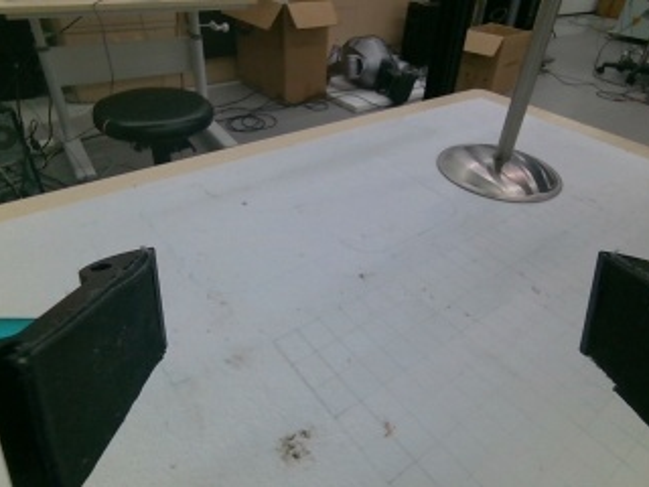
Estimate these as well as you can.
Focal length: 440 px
From the camera, how far is pixel (x=264, y=443)?
Answer: Approx. 25.4cm.
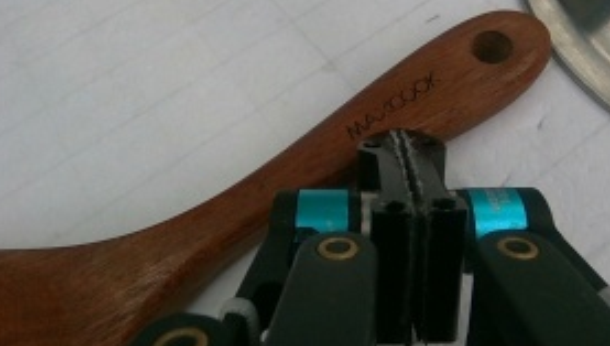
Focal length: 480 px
From the camera, how far is pixel (x=120, y=256)?
Answer: Approx. 10.7cm.
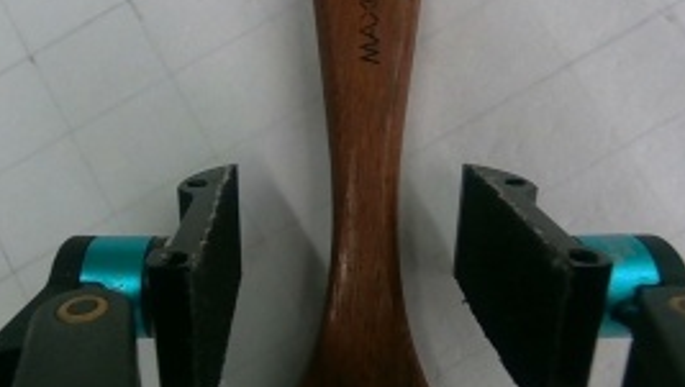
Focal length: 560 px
From the camera, how far is pixel (x=634, y=108)?
Answer: Approx. 11.6cm.
